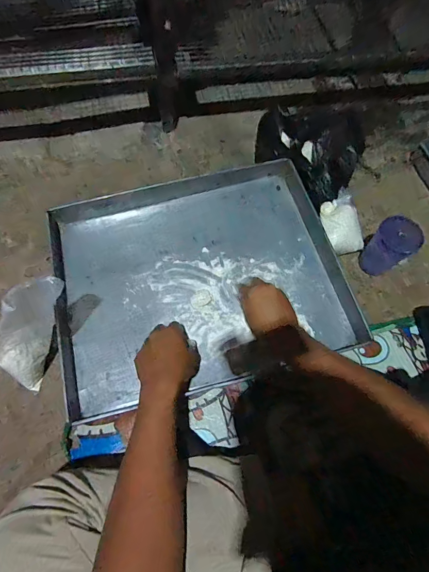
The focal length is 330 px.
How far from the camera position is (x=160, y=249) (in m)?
0.664

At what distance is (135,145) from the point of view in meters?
0.781

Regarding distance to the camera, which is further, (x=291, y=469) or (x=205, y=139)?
(x=205, y=139)

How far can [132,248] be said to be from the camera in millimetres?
661

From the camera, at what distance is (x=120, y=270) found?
0.640m

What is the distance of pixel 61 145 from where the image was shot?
0.777 meters

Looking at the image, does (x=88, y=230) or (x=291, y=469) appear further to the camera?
(x=88, y=230)

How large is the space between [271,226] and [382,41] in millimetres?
722

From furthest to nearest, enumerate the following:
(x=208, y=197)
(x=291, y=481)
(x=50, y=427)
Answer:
(x=208, y=197), (x=50, y=427), (x=291, y=481)

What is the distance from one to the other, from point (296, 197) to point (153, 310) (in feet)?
1.240

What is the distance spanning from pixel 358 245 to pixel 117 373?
20.08 inches

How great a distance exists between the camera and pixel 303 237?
68.3cm

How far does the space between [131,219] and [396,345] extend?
562mm

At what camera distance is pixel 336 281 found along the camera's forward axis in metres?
0.644

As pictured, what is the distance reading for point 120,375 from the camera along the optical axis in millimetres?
559

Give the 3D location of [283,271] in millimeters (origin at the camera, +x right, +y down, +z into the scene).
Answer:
(133, -27, 656)

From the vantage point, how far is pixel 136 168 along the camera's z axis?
76.0 cm

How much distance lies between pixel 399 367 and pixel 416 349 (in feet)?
0.159

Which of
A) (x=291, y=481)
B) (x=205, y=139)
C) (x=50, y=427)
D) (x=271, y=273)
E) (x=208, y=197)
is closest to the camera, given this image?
(x=291, y=481)

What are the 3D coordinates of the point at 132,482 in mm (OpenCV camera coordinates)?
(-89, 213, 345)

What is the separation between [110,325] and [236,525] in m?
0.373

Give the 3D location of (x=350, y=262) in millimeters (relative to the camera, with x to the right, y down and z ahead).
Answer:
(268, -45, 671)
